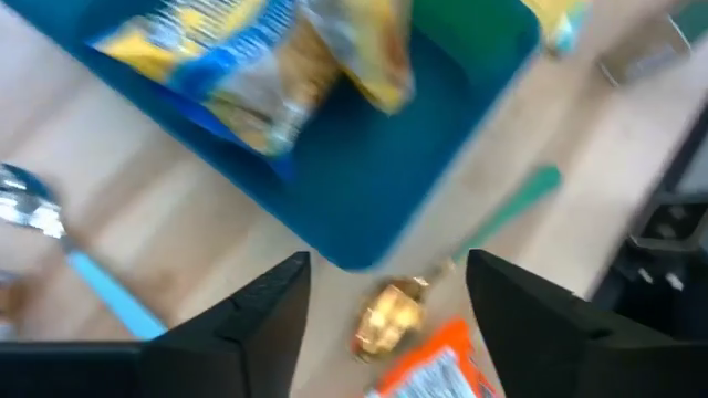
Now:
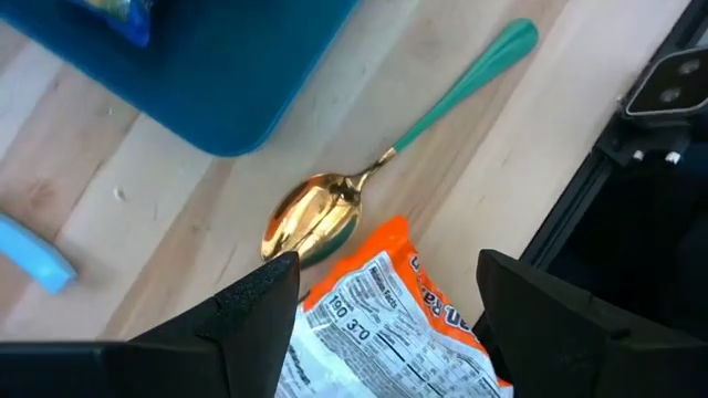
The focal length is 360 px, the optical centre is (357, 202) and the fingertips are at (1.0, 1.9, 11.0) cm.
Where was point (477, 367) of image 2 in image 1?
out of view
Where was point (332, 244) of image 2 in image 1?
[405, 336]
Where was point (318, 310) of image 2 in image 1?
[394, 396]
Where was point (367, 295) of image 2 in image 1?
[436, 387]
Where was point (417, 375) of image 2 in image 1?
out of view
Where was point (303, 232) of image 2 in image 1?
[386, 324]
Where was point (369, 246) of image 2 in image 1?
[435, 340]
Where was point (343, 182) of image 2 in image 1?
[414, 284]
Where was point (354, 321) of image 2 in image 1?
out of view
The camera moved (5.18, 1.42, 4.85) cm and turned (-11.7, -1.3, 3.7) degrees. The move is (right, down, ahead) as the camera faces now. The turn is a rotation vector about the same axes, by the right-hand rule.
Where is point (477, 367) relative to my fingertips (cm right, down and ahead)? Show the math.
Same point in image 1: out of view, so can't triangulate
Depth ≈ 17.4 cm
Right of the camera ≈ 5.9 cm
Down from the camera ≈ 8.1 cm
From the fingertips = (right, down, depth) - fingertips = (5.9, 8.1, 17.4) - (1.0, 1.9, 11.0) = (4.9, 6.2, 6.4) cm
Between the fingers? no
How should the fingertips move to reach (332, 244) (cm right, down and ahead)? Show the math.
Same point in image 1: (405, 336)
Lens distortion: small
With the camera's turn undone = (405, 336) rotated by (11.7, 1.3, -3.7) degrees = (417, 254)
Shift in x = 417 - 332 = 85 px
Pixels from centre = 417 - 357 = 60 px
Depth = (focal length · move right - pixels from centre · move ahead) / shift = (360 · 5.18 - 60 · 4.85) / 85 = (1864.8 - 291) / 85 = 1573.8 / 85 = 18.5 cm
Right of the camera = (x - centre x) · depth / focal length = (332 - 357) · 18.5 / 360 = -1.3 cm
Down from the camera = (y - centre y) · depth / focal length = (244 - 202) · 18.5 / 360 = 2.2 cm
From the fingertips = (right, down, depth) - fingertips = (-1.3, 2.2, 18.5) - (1.0, 1.9, 11.0) = (-2.3, 0.3, 7.5) cm
Between the fingers? no
